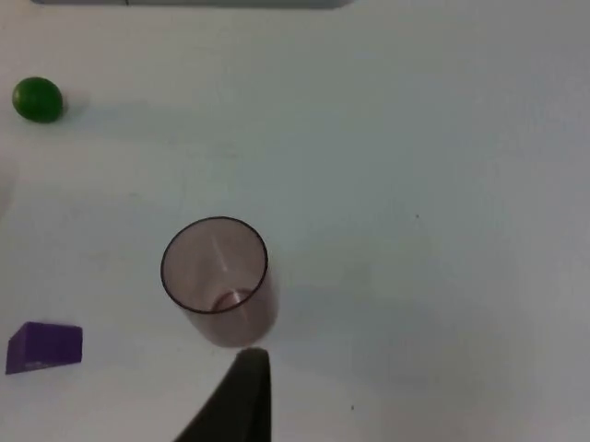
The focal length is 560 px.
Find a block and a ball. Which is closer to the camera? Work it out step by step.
Block: at (45, 346), depth ~ 42.0 cm
Ball: at (37, 100), depth ~ 53.7 cm
Compare the depths: 42.0 < 53.7
Closer to the camera: block
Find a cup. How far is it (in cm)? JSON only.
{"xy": [217, 277], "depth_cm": 43.4}
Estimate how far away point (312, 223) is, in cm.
48.1
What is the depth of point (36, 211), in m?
0.509
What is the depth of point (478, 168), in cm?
49.6
